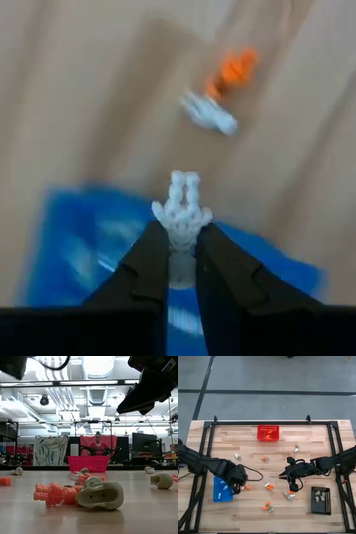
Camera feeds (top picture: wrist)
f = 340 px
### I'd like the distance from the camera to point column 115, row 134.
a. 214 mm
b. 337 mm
a

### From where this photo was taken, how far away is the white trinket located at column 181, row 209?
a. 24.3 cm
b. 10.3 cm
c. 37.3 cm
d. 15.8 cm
b

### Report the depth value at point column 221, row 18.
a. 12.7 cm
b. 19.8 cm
b

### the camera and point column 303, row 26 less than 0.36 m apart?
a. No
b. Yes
b

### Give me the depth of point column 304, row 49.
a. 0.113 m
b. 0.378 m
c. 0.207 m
c

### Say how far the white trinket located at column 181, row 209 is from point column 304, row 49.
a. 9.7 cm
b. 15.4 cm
b

